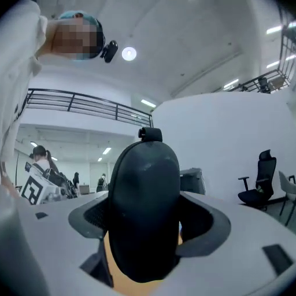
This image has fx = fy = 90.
The camera is separated from point (229,133) by 1.39 m.
A straight line from point (165,79) to the case at (143,202) would be 4.95 m long.
Of the case at (143,202) and point (165,79), the one in front from the camera's view is the case at (143,202).
Seen from the camera, point (212,172) lies at a depth of 1.57 m.
Of point (93,123) and point (103,78), the lower depth value goes to point (93,123).
Point (74,96) has a depth from the camera of 1.98 m.
